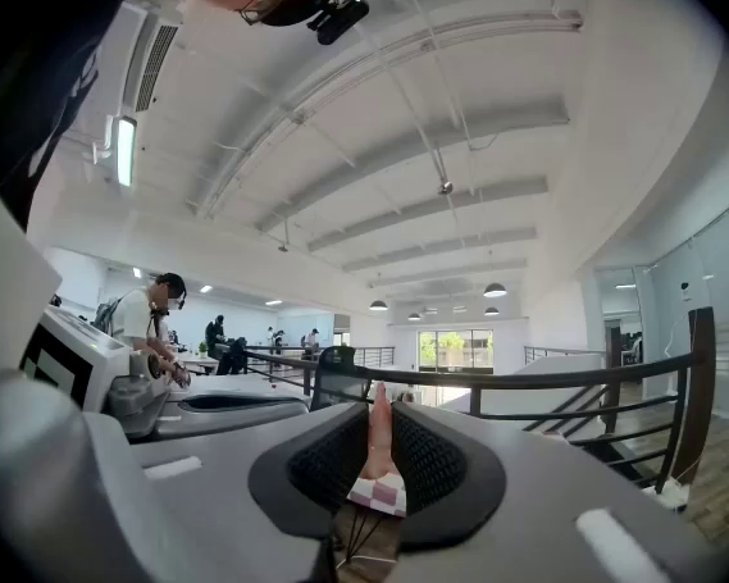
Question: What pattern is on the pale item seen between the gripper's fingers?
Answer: pink and white checks

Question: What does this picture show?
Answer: A wide-angle view from a gripper in a bright white room with a beamed ceiling, dark railings, and people working on the left.

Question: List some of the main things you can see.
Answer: gripper fingers, railing, people, ceiling lights, windows, wooden floor

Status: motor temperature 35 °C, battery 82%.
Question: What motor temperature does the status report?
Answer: 35 °C

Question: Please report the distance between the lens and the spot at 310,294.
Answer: About 16.9 feet

